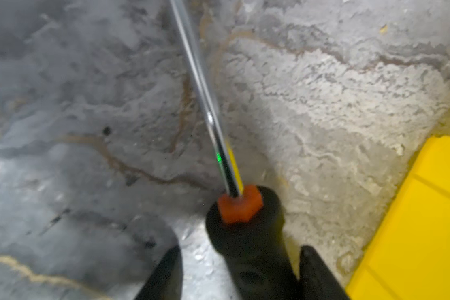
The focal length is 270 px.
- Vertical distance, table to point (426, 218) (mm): 17
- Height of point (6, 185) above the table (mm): 0
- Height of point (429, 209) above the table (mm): 16
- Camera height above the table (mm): 85
